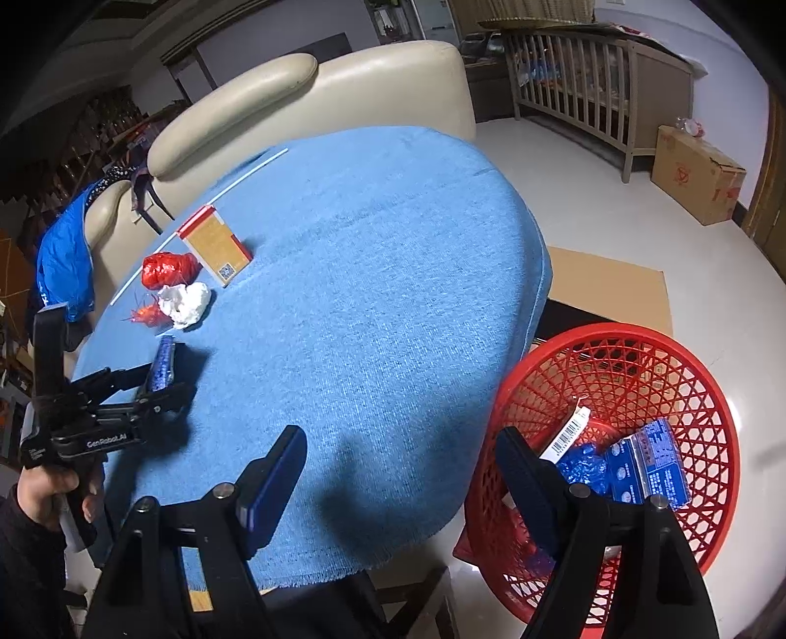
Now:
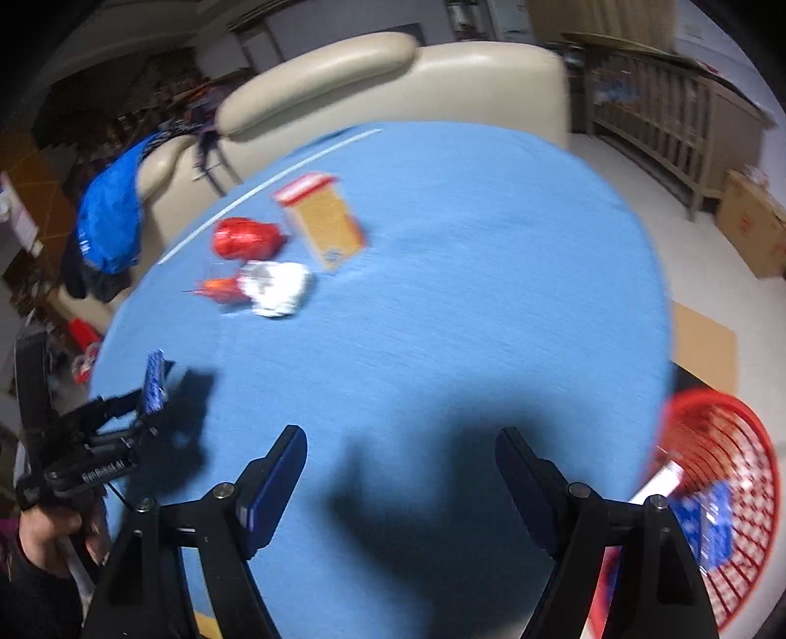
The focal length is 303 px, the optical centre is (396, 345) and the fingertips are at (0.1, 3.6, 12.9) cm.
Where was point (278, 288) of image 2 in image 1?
[186, 305]
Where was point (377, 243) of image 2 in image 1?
[261, 253]
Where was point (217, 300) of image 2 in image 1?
[148, 324]
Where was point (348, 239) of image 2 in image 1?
[236, 255]
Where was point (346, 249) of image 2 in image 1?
[237, 264]
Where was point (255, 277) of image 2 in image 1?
[168, 299]
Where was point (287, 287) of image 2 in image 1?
[191, 303]
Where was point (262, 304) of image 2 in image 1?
[177, 320]
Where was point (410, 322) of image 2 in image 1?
[275, 311]
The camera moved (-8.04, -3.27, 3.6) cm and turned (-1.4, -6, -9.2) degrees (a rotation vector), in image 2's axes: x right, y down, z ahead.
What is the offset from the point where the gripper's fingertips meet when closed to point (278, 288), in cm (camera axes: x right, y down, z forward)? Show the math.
Same point in image 1: (186, 305)
Lens distortion: too large to triangulate
Depth by eye ≈ 23.9 cm
Right of the camera ≈ -10.1 cm
Down from the camera ≈ -4.8 cm
Offset = (right, down, depth) - fingertips = (-10.1, -4.8, 23.9) - (0.1, 3.6, 12.9) = (-10.2, -8.4, 11.0) cm
Is that point where the fingertips would close? no
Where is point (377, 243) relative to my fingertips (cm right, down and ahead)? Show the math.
Same point in image 1: (261, 253)
Lens distortion: too large to triangulate
Depth by eye ≈ 27.8 cm
Right of the camera ≈ -1.9 cm
Down from the camera ≈ -9.8 cm
Offset = (right, down, depth) - fingertips = (-1.9, -9.8, 27.8) - (0.1, 3.6, 12.9) = (-2.0, -13.4, 14.9) cm
Is that point where the fingertips would close? no
